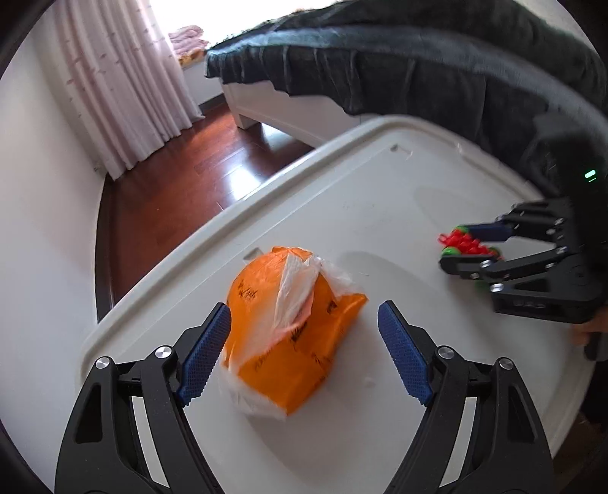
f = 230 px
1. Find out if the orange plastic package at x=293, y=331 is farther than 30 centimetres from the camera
No
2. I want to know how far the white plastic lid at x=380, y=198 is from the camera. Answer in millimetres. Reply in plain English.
The white plastic lid at x=380, y=198 lies at roughly 233 millimetres from the camera.
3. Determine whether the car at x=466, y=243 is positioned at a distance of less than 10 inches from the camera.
Yes
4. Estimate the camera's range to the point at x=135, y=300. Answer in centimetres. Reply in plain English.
The point at x=135, y=300 appears at a camera distance of 20.5 centimetres.
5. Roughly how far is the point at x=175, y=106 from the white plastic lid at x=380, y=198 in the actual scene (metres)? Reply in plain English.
The point at x=175, y=106 and the white plastic lid at x=380, y=198 are 1.636 metres apart.
